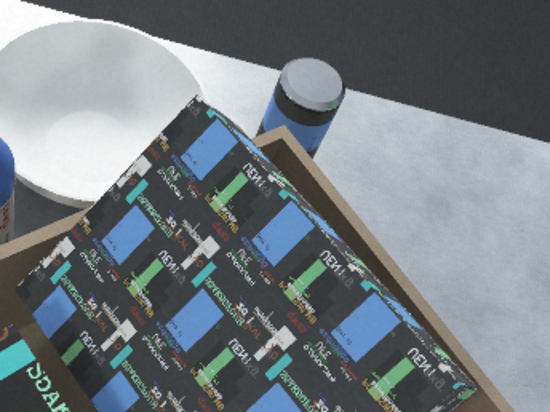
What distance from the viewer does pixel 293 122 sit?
686mm

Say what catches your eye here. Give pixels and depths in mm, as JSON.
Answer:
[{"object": "bowl", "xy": [82, 103], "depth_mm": 774}]

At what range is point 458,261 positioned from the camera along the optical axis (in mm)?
796

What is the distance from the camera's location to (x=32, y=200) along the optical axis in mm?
709

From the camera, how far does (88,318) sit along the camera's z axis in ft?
1.678

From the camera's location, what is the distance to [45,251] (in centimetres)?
56.6

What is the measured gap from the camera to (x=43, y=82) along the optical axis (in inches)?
29.88
